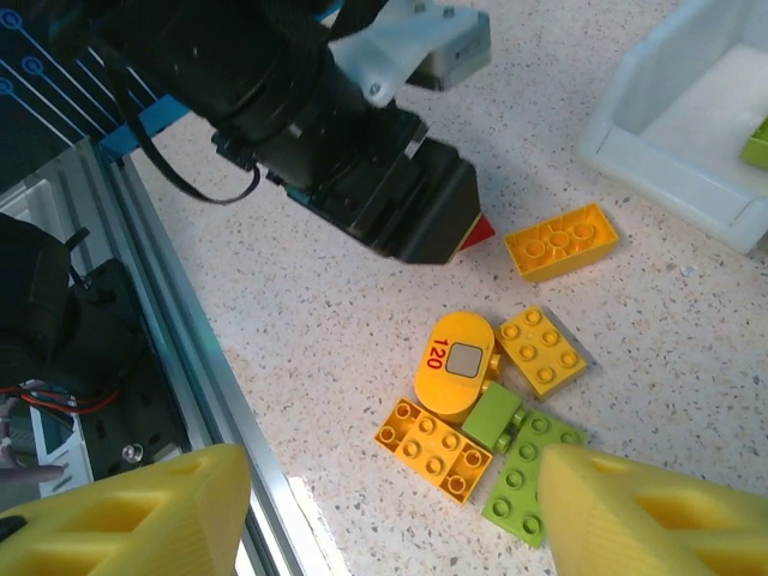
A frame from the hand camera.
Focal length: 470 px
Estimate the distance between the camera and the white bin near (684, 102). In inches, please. 13.5 inches.
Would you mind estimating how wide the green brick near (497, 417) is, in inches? 1.1 inches.
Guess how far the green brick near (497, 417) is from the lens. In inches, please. 9.9 inches.
